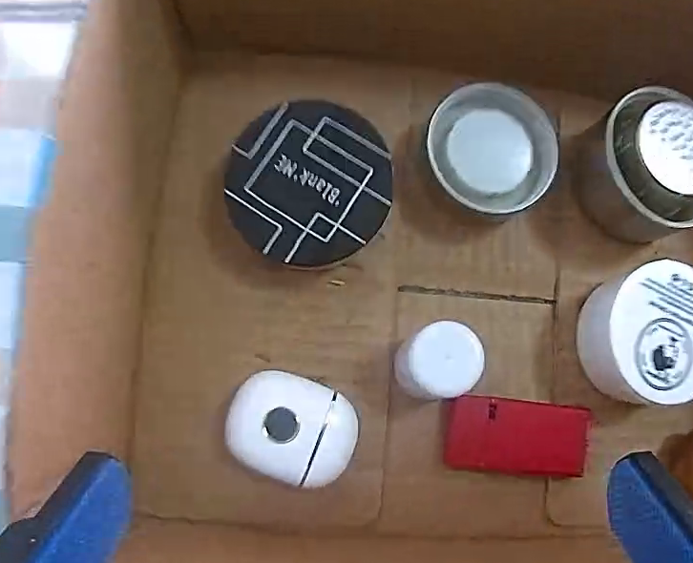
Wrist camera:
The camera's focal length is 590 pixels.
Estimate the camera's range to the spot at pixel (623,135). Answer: 24 centimetres from the camera.
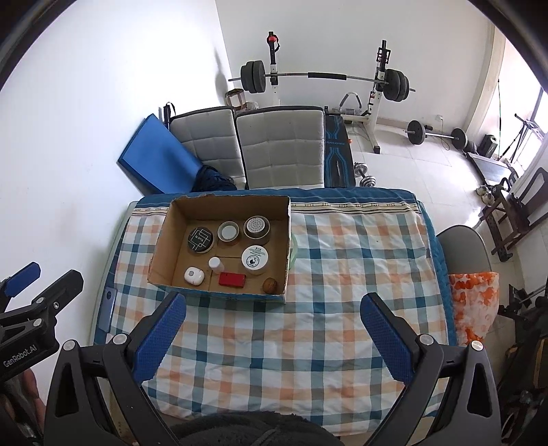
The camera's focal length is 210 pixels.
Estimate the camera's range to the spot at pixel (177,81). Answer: 94 centimetres from the camera.
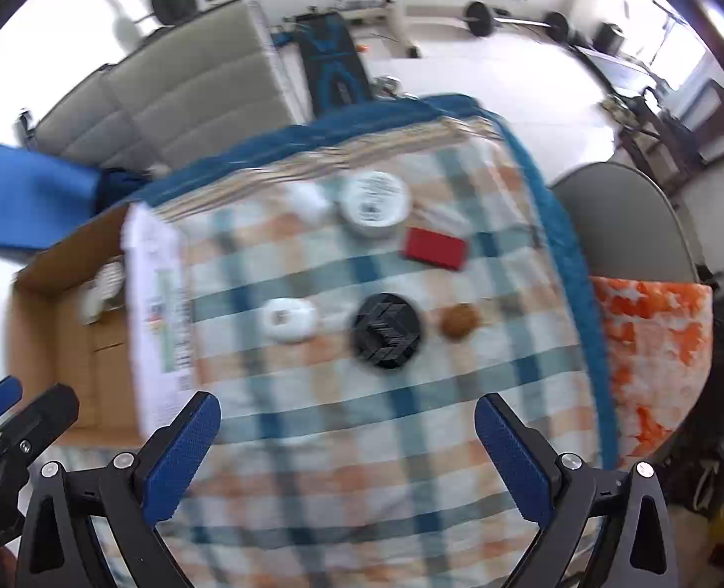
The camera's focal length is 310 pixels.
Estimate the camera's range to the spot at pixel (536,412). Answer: 28 centimetres from the camera.
